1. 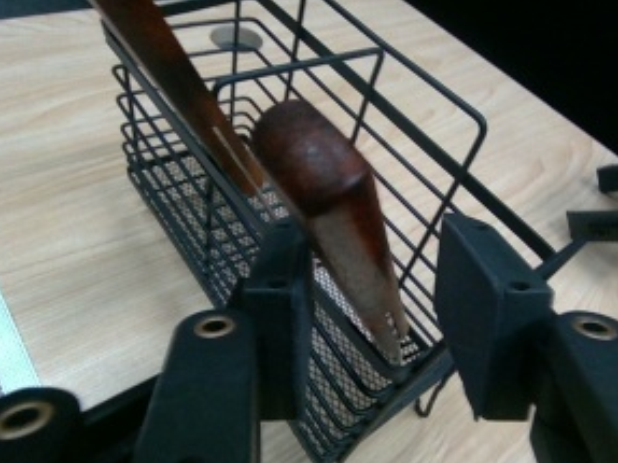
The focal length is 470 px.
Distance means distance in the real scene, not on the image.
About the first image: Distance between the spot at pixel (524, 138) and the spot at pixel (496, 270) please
~40.7 cm
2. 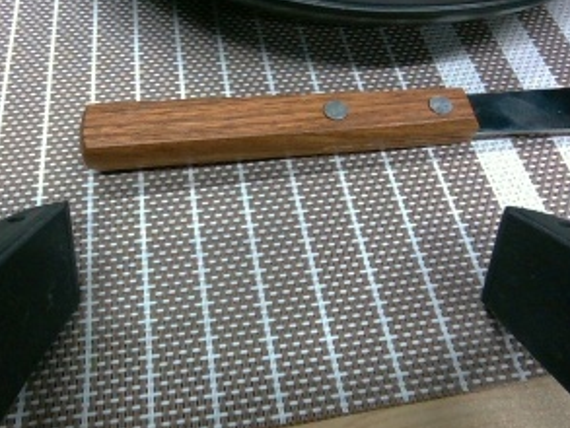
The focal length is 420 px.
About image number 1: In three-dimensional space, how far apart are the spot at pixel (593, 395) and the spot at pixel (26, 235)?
~29.5 cm
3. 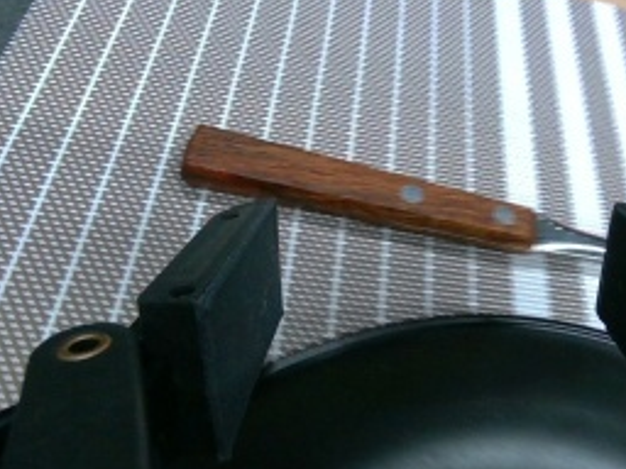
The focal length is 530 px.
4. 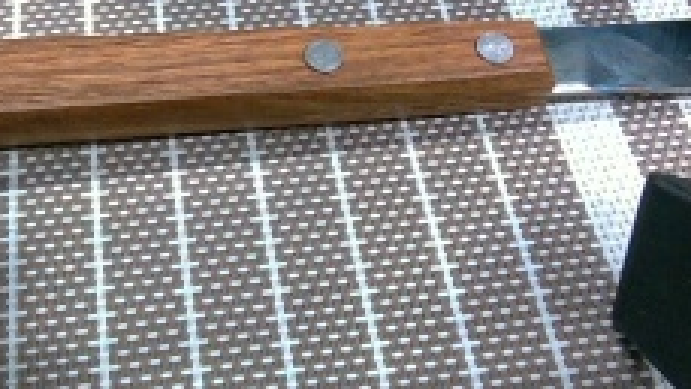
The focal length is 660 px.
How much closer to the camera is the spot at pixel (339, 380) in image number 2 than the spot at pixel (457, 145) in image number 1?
31.3 cm
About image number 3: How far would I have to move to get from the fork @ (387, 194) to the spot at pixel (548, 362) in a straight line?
~6.8 cm
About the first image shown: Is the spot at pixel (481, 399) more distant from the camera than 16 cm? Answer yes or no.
no
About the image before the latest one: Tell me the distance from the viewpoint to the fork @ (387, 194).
~14.9 cm
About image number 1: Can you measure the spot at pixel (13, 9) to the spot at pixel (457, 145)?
~154.5 cm
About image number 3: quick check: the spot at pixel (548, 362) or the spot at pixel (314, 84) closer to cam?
the spot at pixel (548, 362)
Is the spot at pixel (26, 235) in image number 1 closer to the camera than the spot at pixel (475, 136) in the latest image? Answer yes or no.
no
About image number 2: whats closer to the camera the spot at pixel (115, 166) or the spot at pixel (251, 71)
the spot at pixel (115, 166)
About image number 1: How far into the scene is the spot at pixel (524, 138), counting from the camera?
~43.8 cm
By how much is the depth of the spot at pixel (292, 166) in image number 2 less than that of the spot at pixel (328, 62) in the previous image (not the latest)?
6.6 cm
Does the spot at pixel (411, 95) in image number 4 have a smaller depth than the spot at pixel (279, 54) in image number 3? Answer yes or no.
yes
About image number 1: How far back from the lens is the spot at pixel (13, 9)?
~142.9 cm
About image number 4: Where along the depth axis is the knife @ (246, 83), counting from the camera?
~9.8 cm
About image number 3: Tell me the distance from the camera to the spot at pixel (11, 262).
~13.9 cm
